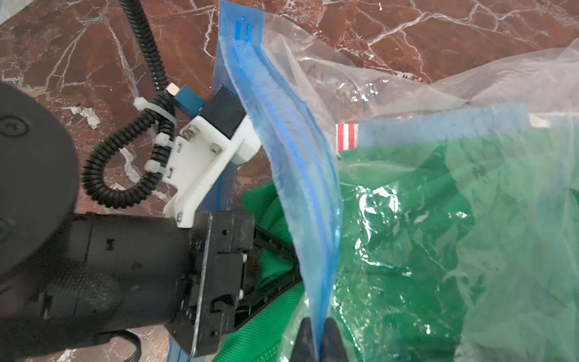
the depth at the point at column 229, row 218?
0.155 m
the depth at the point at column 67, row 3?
0.406 m
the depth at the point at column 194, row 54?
0.343 m
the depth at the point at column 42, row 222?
0.080 m
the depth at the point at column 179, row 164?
0.185 m
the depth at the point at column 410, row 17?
0.314 m
